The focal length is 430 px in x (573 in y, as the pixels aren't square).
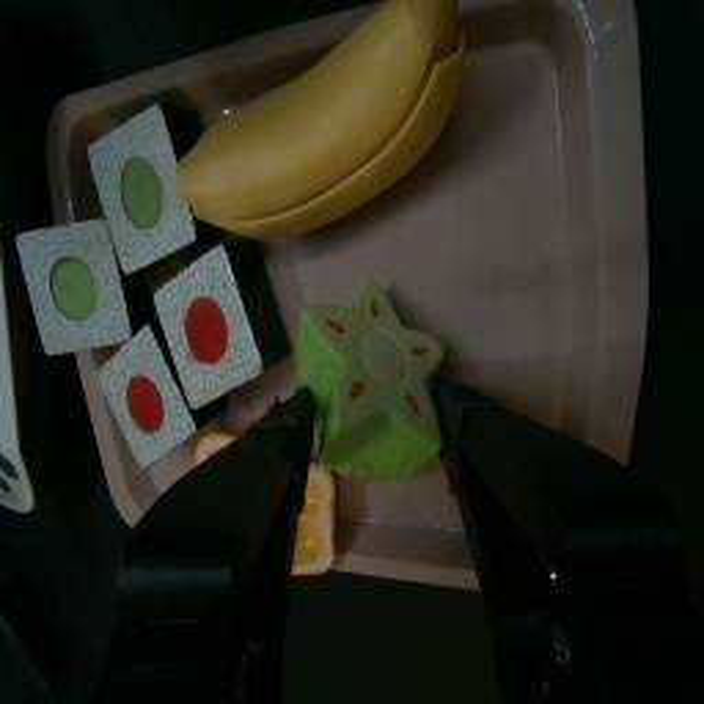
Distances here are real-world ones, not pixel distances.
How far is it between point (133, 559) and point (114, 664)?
1.2cm

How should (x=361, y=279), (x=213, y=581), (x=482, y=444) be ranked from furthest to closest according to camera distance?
1. (x=361, y=279)
2. (x=482, y=444)
3. (x=213, y=581)

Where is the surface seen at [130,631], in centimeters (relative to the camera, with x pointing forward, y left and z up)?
(7.0, 3.6, -3.4)

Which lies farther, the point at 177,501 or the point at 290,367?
the point at 290,367

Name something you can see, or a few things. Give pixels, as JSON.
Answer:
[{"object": "yellow toy banana", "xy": [331, 125]}, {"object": "pink plastic tray", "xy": [578, 251]}]

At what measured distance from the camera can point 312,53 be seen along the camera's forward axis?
13.3cm

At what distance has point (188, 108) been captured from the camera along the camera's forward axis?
0.154m

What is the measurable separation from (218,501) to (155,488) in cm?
14.2

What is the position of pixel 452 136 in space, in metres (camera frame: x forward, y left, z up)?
(0.134, -0.032, 0.051)

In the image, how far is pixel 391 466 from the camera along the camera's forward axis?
5.14 inches

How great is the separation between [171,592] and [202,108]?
5.15 inches

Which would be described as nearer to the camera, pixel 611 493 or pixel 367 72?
pixel 611 493

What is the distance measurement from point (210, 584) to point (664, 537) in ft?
0.245

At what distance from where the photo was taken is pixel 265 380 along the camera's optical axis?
17.4 centimetres

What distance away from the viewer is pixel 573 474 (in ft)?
0.269

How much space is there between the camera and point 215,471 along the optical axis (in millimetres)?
92

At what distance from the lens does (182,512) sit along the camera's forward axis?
79 millimetres

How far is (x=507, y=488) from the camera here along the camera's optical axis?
3.61 inches
